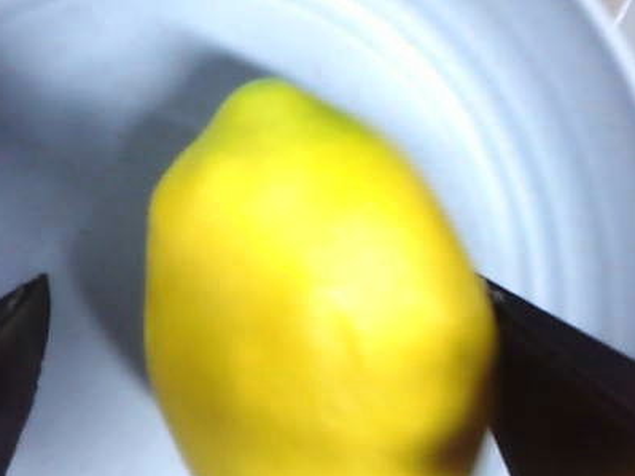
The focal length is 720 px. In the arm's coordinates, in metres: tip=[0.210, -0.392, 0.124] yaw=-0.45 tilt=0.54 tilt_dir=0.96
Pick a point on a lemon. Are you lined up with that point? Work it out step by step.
Lemon: at (309, 327)
Spot straight below the gripper: (262, 326)
Gap right in the image ≈ 0.004 m
Gap up in the image ≈ 0.001 m
Image right, in the arm's axes = (cos(yaw), sin(yaw)) = (cos(-0.45), sin(-0.45)) = (0.900, -0.435)
Image up, in the arm's axes = (-sin(yaw), cos(yaw)) = (0.435, 0.900)
Move = gap right × image right + gap up × image up = 0.004 × (0.900, -0.435) + 0.001 × (0.435, 0.900) = (0.004, -0.001) m
Target = tip + move = (0.210, -0.392) + (0.004, -0.001) = (0.214, -0.393) m
Length of the move = √(0.004² + (-0.001)²) = 0.004 m
Lined up (within 0.02 m)? 0.004 < 0.02, so yes
